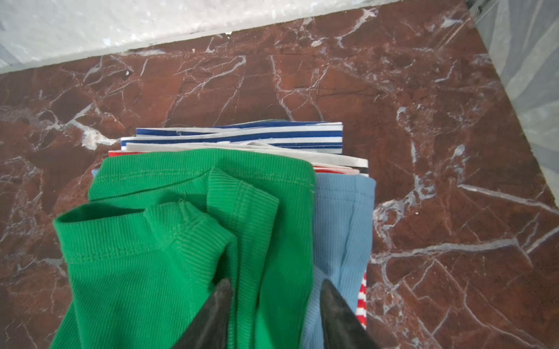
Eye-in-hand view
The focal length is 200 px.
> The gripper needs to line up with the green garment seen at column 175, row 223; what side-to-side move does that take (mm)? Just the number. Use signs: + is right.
-55
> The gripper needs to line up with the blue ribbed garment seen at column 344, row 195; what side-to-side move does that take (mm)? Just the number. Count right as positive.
+48
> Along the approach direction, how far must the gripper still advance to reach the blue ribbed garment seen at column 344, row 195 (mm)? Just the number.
52
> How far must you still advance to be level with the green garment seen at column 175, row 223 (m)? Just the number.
0.024
